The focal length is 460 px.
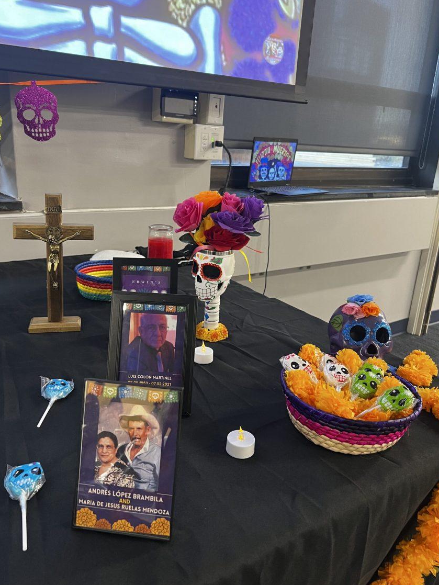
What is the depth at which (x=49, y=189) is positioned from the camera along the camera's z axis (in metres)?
1.73

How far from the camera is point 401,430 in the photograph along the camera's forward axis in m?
0.69

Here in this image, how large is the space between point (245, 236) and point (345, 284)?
6.91 feet

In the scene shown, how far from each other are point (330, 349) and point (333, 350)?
0.06 feet

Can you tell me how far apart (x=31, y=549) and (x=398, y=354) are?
278 cm

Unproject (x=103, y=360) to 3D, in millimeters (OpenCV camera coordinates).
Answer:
(-239, 140, 952)

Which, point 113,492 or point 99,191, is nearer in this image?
point 113,492

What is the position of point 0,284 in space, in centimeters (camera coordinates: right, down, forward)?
(-64, -2, 134)

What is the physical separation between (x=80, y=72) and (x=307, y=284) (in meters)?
1.73

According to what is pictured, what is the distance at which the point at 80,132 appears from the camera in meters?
1.73

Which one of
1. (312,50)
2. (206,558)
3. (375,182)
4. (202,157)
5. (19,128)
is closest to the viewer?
(206,558)

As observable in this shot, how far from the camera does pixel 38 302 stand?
1.23m

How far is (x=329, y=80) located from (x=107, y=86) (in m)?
1.37

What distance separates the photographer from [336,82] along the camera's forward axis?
2.56 metres

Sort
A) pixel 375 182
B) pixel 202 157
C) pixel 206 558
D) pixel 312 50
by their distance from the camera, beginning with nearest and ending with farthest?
pixel 206 558 → pixel 202 157 → pixel 312 50 → pixel 375 182

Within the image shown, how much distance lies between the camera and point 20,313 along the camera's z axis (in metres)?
1.15

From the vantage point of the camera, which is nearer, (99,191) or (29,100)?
(29,100)

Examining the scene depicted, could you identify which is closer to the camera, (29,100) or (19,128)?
(29,100)

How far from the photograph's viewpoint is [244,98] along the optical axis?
2287 mm

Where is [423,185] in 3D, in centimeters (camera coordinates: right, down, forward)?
(140, -73, 315)

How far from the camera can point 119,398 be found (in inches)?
22.2

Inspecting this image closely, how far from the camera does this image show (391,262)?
10.4 ft

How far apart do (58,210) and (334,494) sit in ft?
2.61
